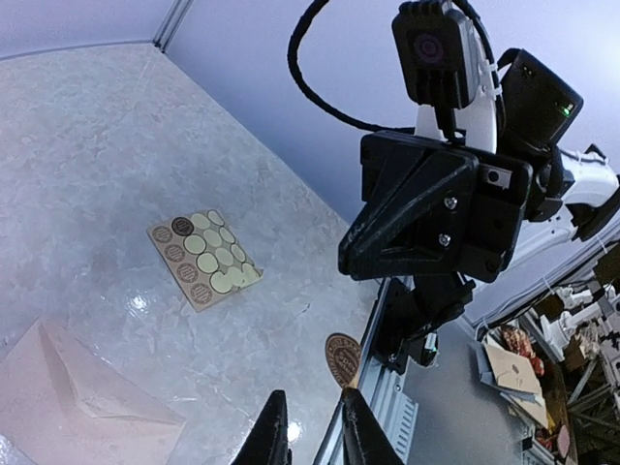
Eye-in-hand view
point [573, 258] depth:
57.6 cm.
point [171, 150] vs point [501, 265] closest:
Point [501, 265].
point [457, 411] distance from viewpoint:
50.4 cm.
